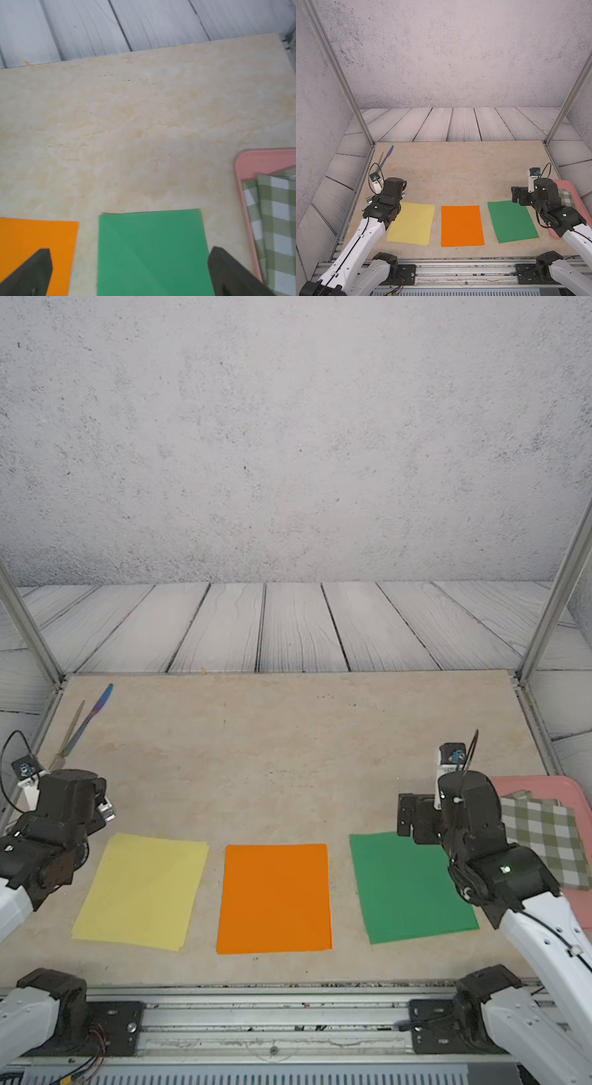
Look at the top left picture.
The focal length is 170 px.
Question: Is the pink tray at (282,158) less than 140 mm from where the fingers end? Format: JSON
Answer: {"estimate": false}

